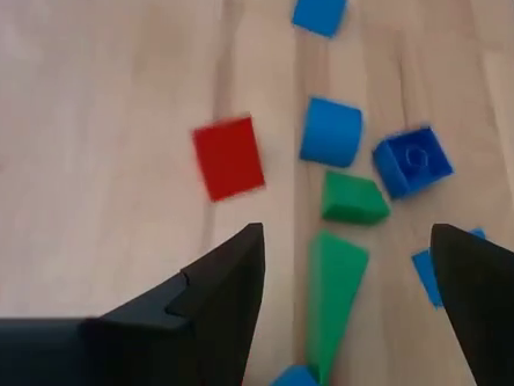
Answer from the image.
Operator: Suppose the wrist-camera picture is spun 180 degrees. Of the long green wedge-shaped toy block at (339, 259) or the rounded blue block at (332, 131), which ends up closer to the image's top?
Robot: the long green wedge-shaped toy block
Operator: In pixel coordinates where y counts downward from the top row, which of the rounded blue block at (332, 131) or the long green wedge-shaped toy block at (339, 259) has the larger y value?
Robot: the long green wedge-shaped toy block
